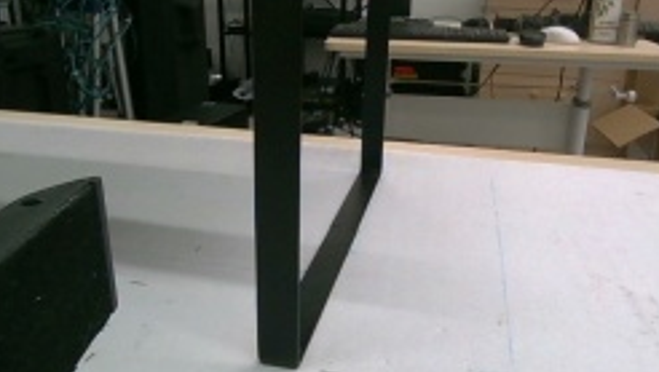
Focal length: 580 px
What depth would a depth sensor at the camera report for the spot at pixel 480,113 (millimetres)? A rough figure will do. 1726
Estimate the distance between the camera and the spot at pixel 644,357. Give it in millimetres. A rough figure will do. 214
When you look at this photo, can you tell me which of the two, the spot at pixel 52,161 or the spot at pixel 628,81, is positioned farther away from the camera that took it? spot at pixel 628,81
